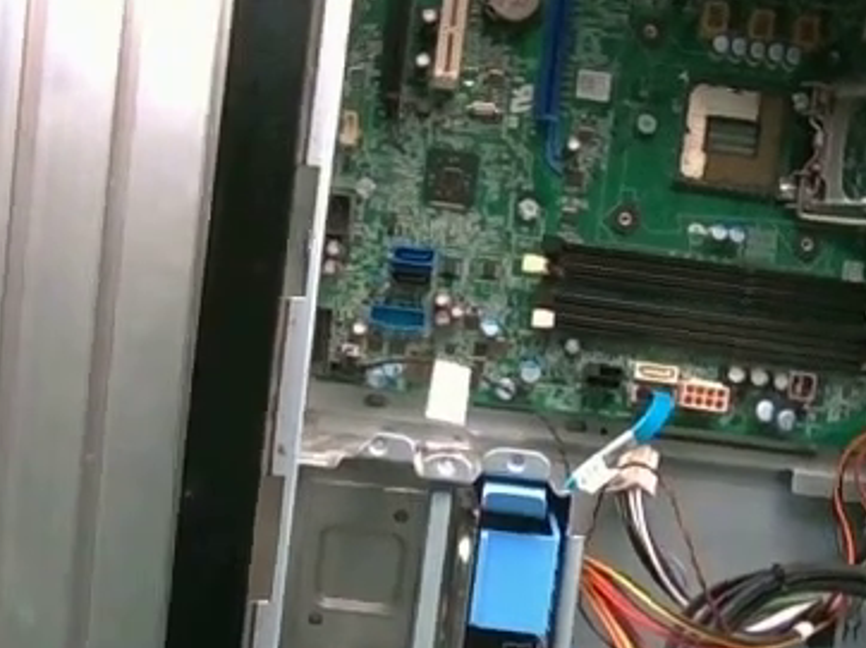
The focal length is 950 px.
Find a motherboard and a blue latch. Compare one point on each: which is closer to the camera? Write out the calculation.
Motherboard: at (663, 137), depth ≈ 38.7 cm
Blue latch: at (510, 594), depth ≈ 25.4 cm
Compare the depths: 25.4 < 38.7
Answer: blue latch
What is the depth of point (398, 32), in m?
0.38
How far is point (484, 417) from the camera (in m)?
0.40
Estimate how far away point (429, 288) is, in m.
0.39
